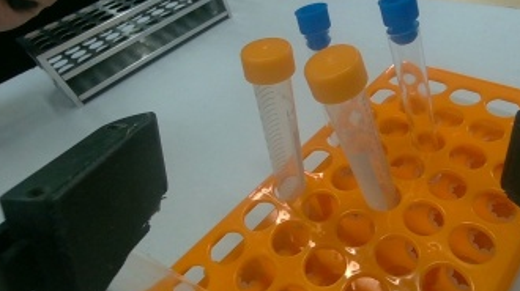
Tapping the metal rack near (92, 47) on its right edge sends it which way, toward the centre or away from the centre of the image?
Answer:
away from the centre
In the picture, is moving to the metal rack near (92, 47) from the centre a move away from or towards the right edge?
Answer:
away from
If someone claimed the metal rack near (92, 47) is larger than the blue cap near (397, 3), would they be in error?
Answer:
no
